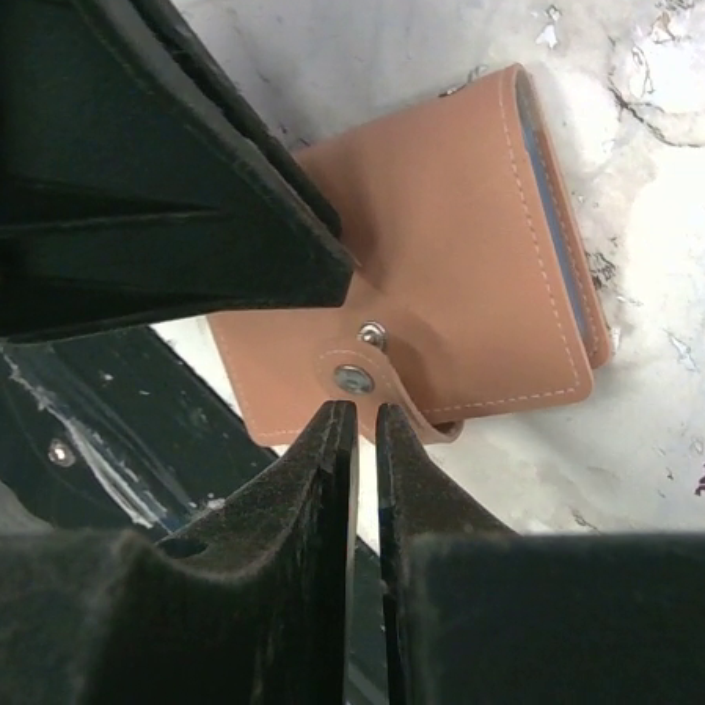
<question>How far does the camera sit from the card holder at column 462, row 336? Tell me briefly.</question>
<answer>Around 6.4 inches.</answer>
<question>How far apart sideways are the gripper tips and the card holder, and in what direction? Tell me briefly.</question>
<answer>Probably 0.9 inches to the right.</answer>
